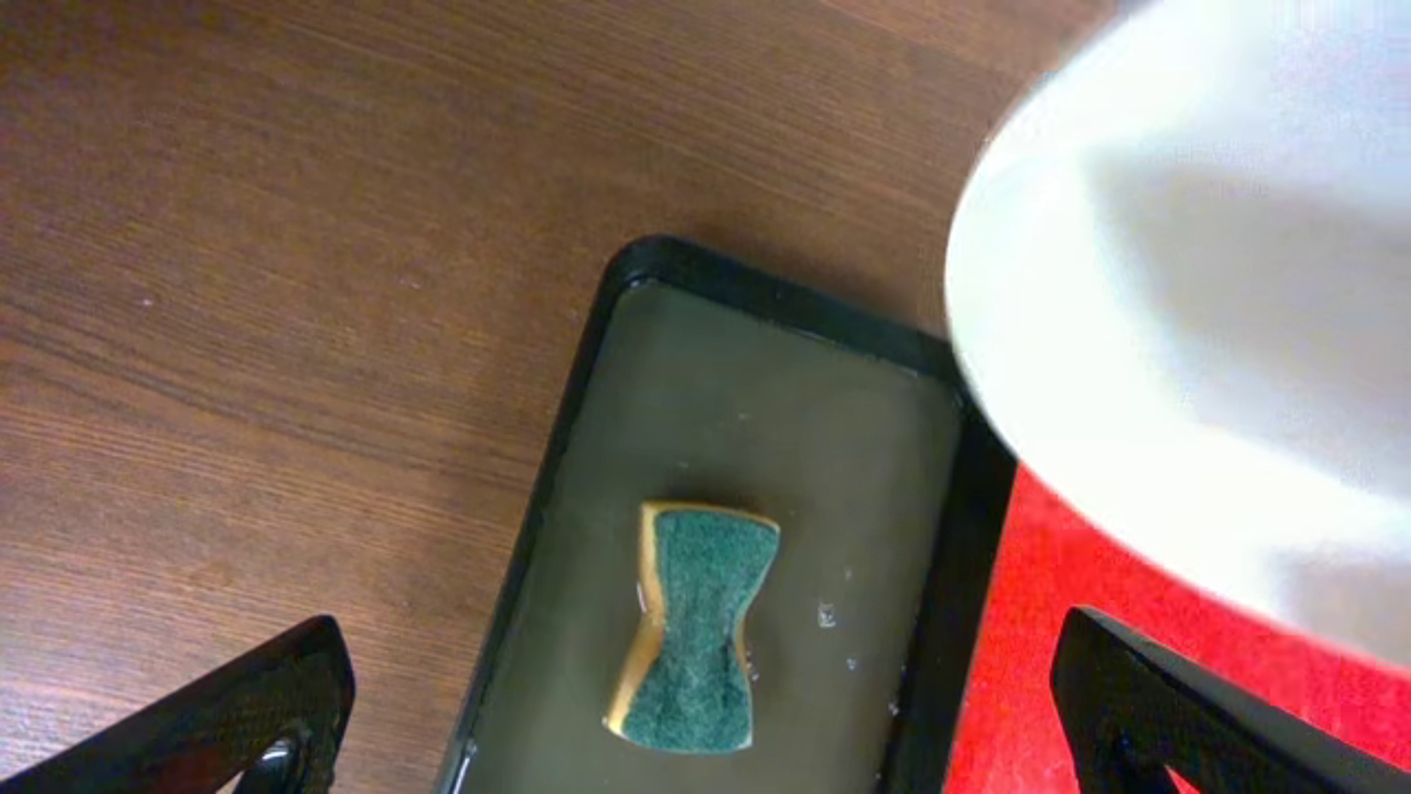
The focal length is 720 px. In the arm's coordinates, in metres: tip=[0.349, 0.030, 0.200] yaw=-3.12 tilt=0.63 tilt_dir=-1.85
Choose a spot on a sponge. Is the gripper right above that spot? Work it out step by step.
Sponge: at (695, 629)
Spot straight below the gripper: (599, 546)
Offset right in the image ≈ 0.035 m
Offset up in the image ≈ -0.030 m
Image right, in the arm's axes = (cos(yaw), sin(yaw)) = (cos(-3.12), sin(-3.12)) = (-1.000, -0.022)
Image up, in the arm's axes = (-sin(yaw), cos(yaw)) = (0.022, -1.000)
Move = offset right · image right + offset up · image up = 0.035 · (-1.000, -0.022) + (-0.030) · (0.022, -1.000) = (-0.036, 0.029) m
Goal = tip + move = (0.349, 0.030) + (-0.036, 0.029) = (0.313, 0.059) m
Length of the move = √((-0.036)² + 0.029²) = 0.046 m
Lined up (within 0.02 m)? 0.046 ≥ 0.02, so no
